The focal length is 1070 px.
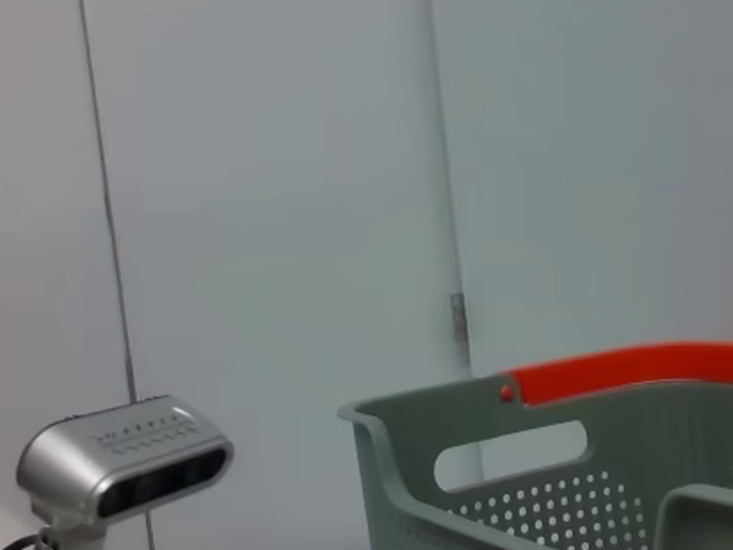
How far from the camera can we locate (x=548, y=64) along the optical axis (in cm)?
82.6

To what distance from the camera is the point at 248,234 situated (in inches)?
36.05

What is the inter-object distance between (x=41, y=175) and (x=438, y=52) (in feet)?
1.145

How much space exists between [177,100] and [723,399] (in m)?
0.493

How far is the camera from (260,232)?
3.015 feet

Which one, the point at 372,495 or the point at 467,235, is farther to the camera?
the point at 467,235

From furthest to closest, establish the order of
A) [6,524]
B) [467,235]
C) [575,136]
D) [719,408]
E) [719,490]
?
[467,235]
[575,136]
[719,408]
[6,524]
[719,490]

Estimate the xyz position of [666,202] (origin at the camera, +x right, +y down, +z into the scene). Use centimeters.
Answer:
(20.8, -5.1, 73.7)

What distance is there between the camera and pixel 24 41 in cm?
85.0

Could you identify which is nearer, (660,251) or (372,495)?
(372,495)

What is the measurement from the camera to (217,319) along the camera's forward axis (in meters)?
0.911

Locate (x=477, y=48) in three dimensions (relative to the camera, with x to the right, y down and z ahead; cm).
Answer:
(9.4, -19.0, 90.2)

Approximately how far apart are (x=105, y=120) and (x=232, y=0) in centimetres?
14.3

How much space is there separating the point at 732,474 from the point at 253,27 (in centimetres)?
52.4

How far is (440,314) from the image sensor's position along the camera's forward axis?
976 mm

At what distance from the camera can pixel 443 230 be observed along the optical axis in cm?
97.2

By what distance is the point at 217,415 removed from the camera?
0.916m

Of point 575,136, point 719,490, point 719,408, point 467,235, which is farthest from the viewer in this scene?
point 467,235

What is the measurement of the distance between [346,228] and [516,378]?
0.325 metres

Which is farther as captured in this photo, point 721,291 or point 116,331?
point 116,331

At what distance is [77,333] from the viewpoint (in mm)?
876

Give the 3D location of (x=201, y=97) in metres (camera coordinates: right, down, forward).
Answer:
(-0.134, -0.146, 0.896)

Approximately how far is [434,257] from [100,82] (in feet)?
1.048
